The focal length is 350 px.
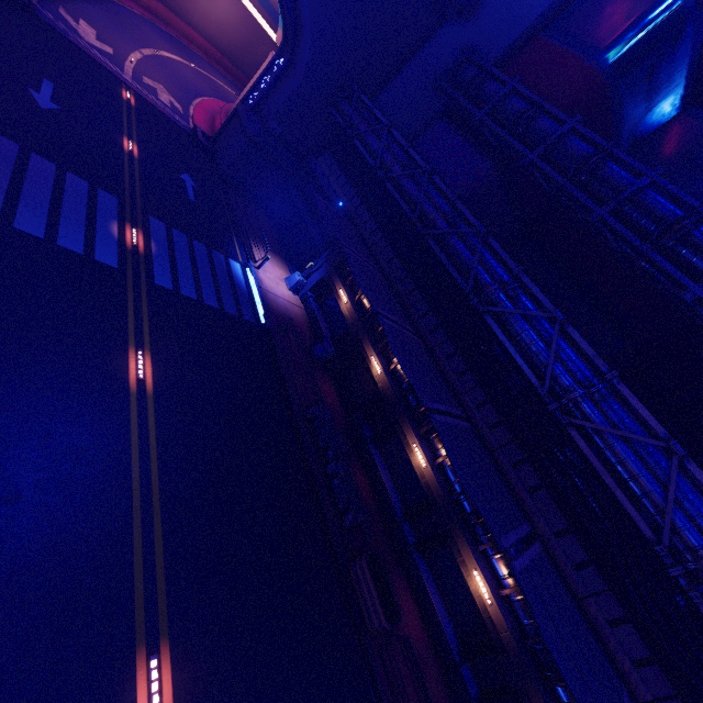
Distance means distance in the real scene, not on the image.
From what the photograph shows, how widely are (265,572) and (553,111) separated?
79.0 ft

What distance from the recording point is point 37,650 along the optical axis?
20.0 ft

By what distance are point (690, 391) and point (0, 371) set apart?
122ft

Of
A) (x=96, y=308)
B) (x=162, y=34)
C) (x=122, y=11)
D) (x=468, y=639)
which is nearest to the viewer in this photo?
(x=96, y=308)

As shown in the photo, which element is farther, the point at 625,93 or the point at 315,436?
the point at 625,93

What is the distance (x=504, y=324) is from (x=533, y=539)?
7656 millimetres

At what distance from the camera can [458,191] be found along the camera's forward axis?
22234 mm

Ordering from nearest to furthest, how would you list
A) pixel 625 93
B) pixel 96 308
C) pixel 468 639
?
pixel 96 308 → pixel 468 639 → pixel 625 93

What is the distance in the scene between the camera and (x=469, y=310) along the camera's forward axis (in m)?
16.1

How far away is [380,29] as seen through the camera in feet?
72.2

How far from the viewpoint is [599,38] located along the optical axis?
20.1 metres

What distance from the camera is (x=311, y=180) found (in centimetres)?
2595

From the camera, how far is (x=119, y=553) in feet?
25.6

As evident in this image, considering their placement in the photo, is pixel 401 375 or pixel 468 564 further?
pixel 401 375

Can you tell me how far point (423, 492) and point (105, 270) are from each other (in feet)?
50.5

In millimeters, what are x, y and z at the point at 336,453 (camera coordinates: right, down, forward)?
(-631, 4327, 14969)

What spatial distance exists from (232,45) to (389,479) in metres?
61.6

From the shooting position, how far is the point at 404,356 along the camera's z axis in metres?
12.7

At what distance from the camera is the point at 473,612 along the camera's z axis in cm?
1355

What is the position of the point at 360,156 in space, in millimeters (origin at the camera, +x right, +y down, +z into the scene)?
(609, -12714, 22922)

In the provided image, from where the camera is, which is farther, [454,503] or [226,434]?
[454,503]

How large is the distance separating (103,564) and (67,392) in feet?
13.9

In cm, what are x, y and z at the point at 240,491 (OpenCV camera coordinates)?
(-352, 442, 1110)
